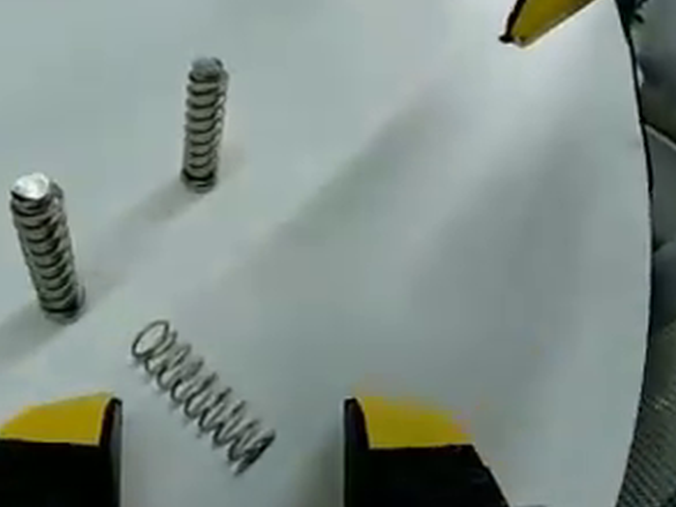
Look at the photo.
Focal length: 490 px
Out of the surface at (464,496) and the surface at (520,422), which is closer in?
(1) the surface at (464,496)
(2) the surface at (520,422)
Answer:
1
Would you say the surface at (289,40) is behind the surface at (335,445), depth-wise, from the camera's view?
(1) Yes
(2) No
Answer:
1
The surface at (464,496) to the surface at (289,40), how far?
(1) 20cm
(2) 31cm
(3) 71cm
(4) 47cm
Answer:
2
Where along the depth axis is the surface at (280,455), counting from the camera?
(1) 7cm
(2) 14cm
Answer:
2
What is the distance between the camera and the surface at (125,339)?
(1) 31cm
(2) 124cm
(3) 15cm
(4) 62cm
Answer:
3
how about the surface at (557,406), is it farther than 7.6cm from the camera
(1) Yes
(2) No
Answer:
1
